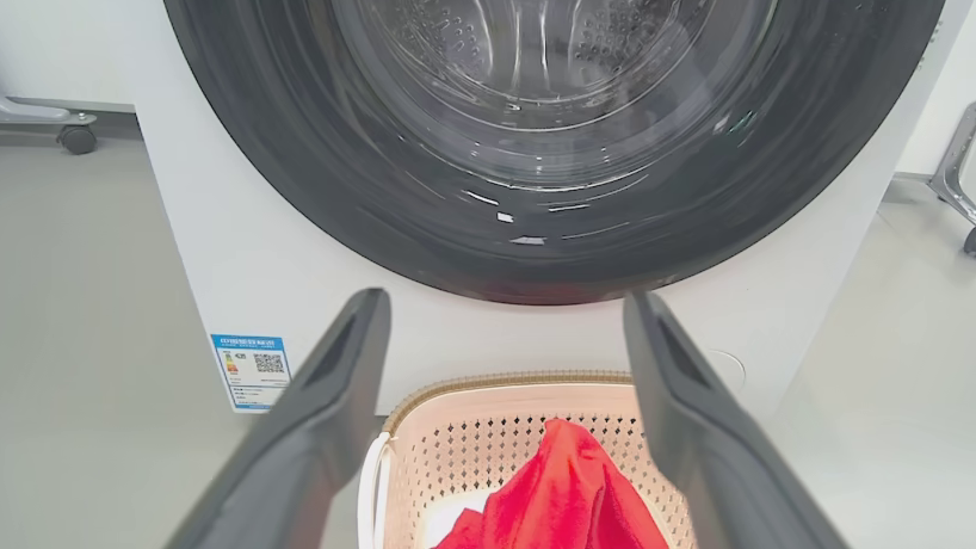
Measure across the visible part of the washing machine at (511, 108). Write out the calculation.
Actual size: about 56.6 cm
Opposite edges: (136, 108), (919, 108)
Apparent size = 919 - 136 = 783 px
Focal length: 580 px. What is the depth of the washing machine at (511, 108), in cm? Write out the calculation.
Distance from the camera = focal length * actual size / apparent size = 580 * 56.6 / 783 = 41.9 cm
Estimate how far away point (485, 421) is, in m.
0.508
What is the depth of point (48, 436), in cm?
57.0
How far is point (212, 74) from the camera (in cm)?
37.4
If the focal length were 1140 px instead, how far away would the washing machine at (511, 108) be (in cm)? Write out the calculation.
Distance from the camera = focal length * actual size / apparent size = 1140 * 56.6 / 783 = 82.4 cm
